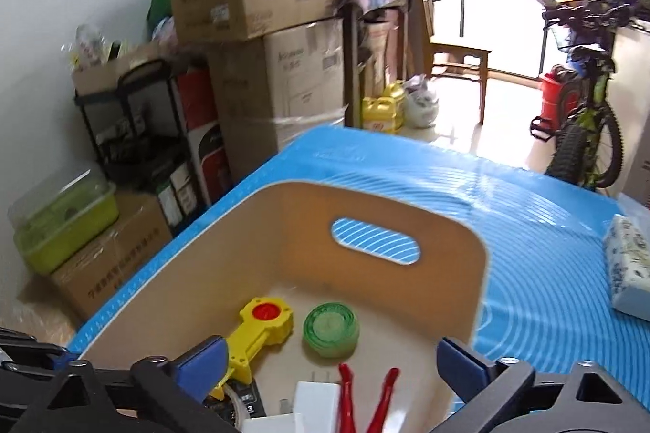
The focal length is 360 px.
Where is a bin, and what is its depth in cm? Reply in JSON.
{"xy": [288, 218], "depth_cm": 32.2}
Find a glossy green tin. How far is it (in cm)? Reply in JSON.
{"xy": [330, 328], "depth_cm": 30.4}
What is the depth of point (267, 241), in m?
0.325
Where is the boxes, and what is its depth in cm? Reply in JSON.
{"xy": [291, 80], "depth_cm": 92.9}
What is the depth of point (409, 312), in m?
0.323
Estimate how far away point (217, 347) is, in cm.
12.0
